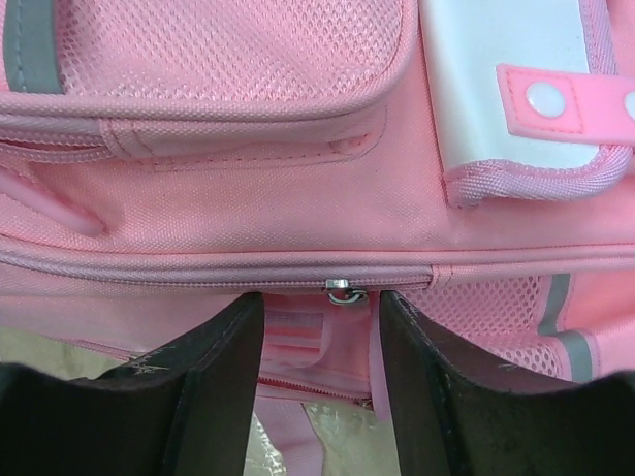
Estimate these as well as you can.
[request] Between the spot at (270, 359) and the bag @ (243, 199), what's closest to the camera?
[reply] The bag @ (243, 199)
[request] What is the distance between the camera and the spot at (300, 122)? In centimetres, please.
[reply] 10.1 centimetres
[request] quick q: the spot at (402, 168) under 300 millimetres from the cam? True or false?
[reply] True
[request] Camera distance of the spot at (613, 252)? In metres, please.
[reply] 0.136 metres
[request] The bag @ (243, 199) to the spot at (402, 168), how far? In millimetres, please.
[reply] 48 millimetres
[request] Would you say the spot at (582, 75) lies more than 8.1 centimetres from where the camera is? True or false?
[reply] True
